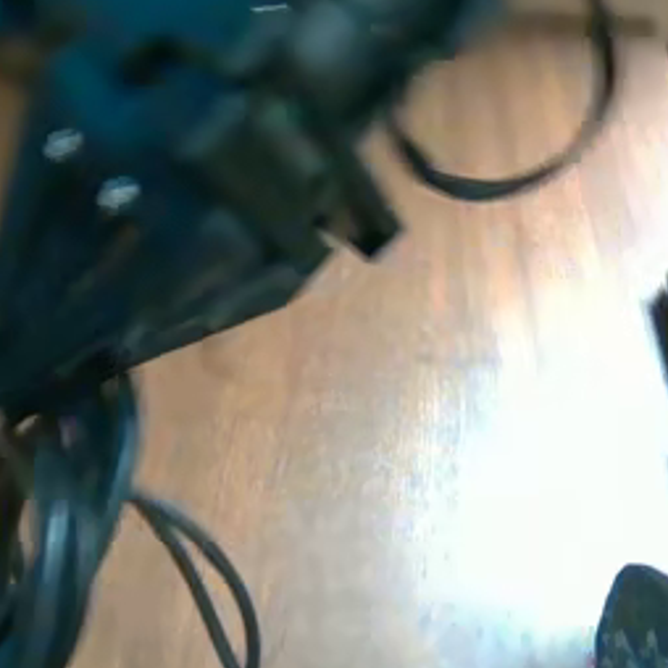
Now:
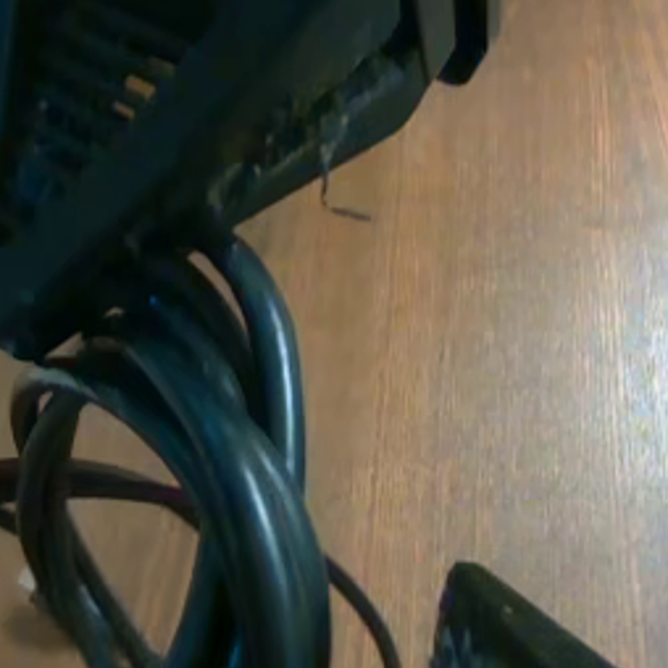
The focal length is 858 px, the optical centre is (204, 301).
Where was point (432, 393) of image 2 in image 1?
[265, 497]
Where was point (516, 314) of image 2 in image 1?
[347, 433]
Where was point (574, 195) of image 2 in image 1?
[408, 333]
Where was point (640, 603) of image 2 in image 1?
out of view
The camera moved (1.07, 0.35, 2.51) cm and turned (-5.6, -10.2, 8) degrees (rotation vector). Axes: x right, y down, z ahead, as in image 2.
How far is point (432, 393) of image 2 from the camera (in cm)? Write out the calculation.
Same point in image 1: (265, 497)
Lens distortion: small
Without the rotation = (265, 497) rotated by (5.6, 10.2, -8) degrees = (441, 394)
Shift in x = 441 - 432 = 9 px, too small to triangulate
Depth ≈ 41.4 cm
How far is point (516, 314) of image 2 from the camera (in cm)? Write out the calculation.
Same point in image 1: (347, 433)
Lens distortion: small
Without the rotation = (347, 433) rotated by (5.6, 10.2, -8) degrees = (520, 320)
Shift in y = 320 - 314 = 6 px, too small to triangulate
Depth ≈ 42.7 cm
